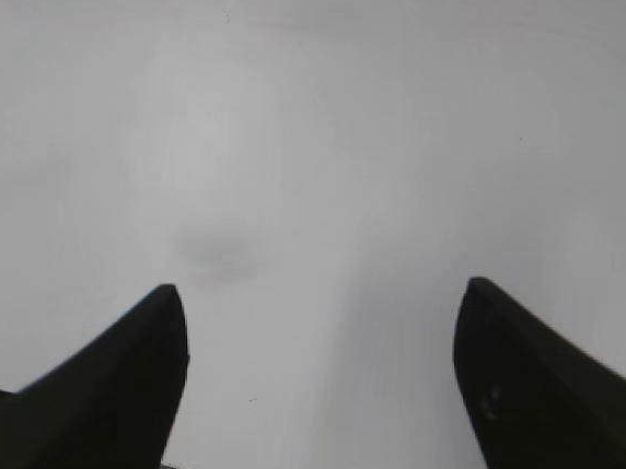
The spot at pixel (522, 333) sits 0.093 m from the camera.
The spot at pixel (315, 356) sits 0.338 m from the camera.
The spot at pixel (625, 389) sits 0.077 m from the camera.
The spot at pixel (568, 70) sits 0.322 m from the camera.
